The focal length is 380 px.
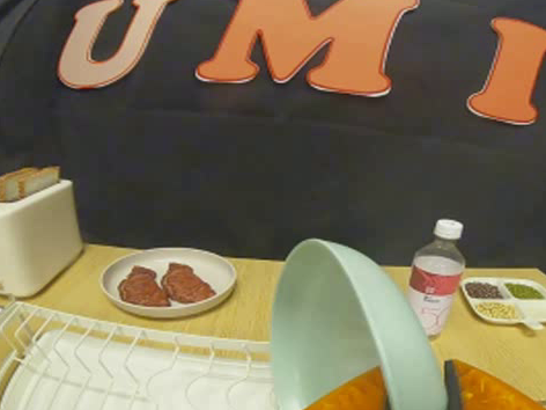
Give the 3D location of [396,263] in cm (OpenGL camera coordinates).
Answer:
(23.2, -12.8, -68.7)

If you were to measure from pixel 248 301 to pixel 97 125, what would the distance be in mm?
503

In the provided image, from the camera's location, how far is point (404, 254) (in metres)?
0.680

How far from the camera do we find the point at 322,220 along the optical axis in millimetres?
685

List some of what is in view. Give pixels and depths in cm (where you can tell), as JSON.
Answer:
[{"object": "bottle", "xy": [436, 275], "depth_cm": 39.1}, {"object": "white toaster", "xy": [22, 236]}, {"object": "white wire dish rack", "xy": [126, 381]}, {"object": "pale green plate", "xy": [346, 341]}]

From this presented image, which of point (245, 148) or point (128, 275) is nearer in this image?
point (128, 275)

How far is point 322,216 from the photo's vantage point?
0.683 m

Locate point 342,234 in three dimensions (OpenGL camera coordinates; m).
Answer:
(0.128, -0.062, -0.687)

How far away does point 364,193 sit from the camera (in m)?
0.663

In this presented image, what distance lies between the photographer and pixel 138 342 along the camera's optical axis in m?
0.384

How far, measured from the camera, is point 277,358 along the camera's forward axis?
241 mm

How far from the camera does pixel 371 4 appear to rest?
57.7cm

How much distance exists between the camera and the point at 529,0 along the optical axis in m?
0.523

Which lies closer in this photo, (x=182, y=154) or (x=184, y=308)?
(x=184, y=308)

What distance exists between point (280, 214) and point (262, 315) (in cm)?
25.9

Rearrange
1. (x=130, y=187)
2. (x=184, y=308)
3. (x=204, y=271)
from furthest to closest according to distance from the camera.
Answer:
(x=130, y=187), (x=204, y=271), (x=184, y=308)

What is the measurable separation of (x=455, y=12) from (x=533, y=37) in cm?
17.2

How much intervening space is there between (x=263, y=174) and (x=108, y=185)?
32.8 centimetres
